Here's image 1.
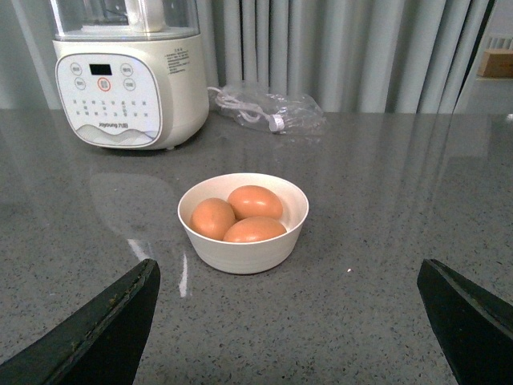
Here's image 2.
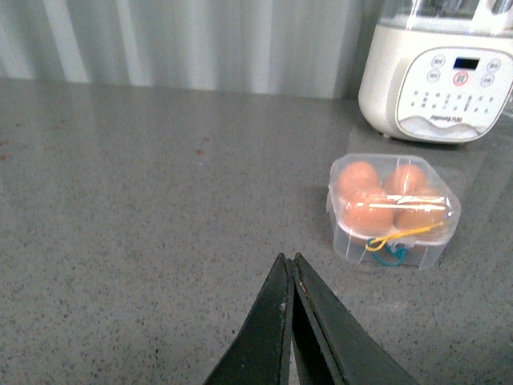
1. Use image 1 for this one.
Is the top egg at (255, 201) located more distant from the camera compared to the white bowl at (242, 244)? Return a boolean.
True
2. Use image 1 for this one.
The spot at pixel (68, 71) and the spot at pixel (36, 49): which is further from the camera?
The spot at pixel (36, 49)
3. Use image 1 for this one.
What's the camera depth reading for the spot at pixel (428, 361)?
~8.3 inches
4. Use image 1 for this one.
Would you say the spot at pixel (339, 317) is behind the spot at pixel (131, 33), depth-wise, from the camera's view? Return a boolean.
False
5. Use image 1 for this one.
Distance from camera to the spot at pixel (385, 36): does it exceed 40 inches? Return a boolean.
False
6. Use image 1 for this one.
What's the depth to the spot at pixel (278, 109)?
~23.4 inches
